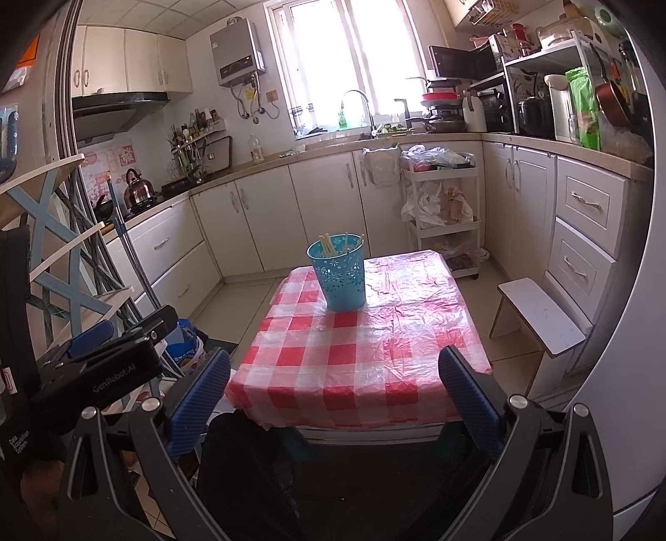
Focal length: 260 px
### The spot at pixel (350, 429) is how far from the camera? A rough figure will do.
18in

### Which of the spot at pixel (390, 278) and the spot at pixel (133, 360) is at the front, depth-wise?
the spot at pixel (133, 360)

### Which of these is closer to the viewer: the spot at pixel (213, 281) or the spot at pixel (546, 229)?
the spot at pixel (546, 229)

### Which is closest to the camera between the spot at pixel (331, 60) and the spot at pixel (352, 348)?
the spot at pixel (352, 348)

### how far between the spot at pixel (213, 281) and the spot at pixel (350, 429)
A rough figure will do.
64in

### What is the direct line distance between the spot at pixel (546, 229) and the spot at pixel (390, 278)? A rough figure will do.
27in

